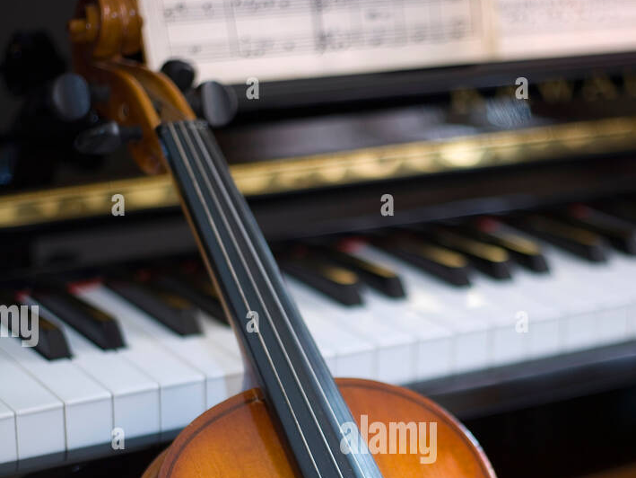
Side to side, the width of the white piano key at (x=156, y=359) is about 27 millimeters.
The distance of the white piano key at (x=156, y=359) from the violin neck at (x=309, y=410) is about 127 millimeters.
